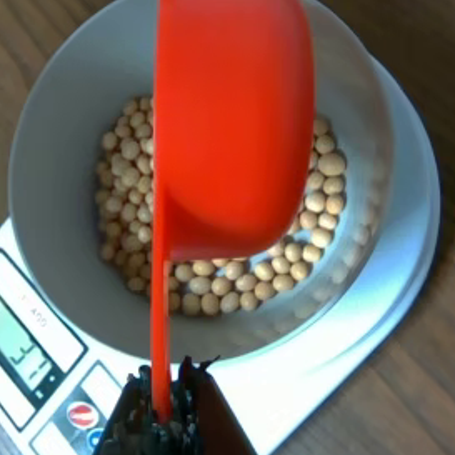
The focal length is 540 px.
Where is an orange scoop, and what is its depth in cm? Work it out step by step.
Location: (235, 89)
Edge pixels: (154, 193), (300, 195)
Span in the image = √((300 - 154)² + (195 - 193)²) = 146 px
True span ≈ 2.8 cm
Distance from the camera = focal length × true span / span in the image = 540 × 2.8 / 146 = 10.4 cm
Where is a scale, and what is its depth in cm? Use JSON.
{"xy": [44, 372], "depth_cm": 24.2}
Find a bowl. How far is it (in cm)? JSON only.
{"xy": [99, 69], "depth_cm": 19.2}
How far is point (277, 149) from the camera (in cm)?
9.8
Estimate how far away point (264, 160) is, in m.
0.10
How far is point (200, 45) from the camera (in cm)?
9.8
